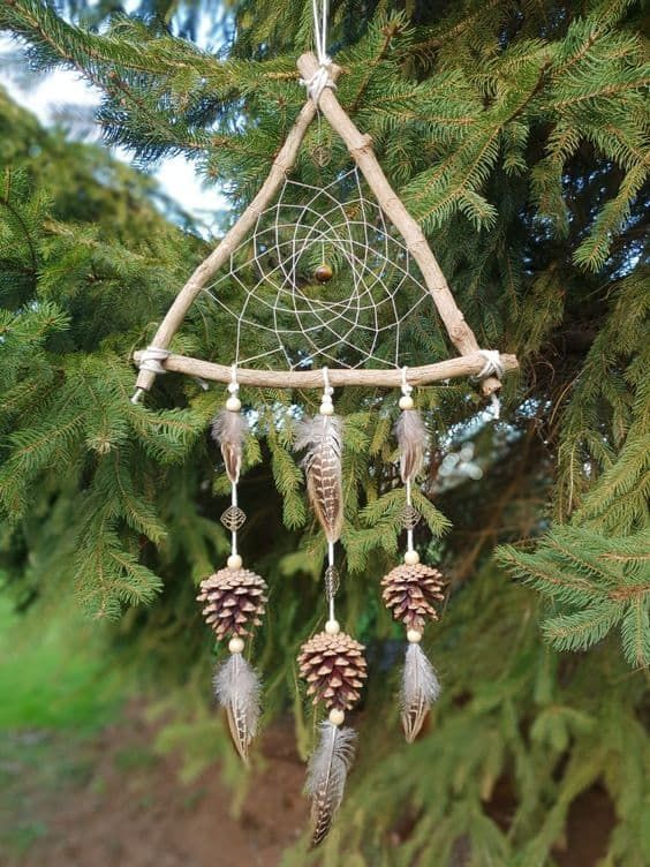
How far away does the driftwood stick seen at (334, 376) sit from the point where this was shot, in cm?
71.9 centimeters

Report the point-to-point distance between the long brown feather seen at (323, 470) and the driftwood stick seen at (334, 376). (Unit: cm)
6.3 centimeters

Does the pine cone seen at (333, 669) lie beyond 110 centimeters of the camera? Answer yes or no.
no

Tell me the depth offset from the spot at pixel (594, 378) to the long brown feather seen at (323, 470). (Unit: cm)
-13.2 centimeters

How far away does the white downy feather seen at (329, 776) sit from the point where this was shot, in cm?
70.0 centimeters

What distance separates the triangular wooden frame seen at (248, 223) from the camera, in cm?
73.9 centimeters

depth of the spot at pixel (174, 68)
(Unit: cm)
76.4 centimeters

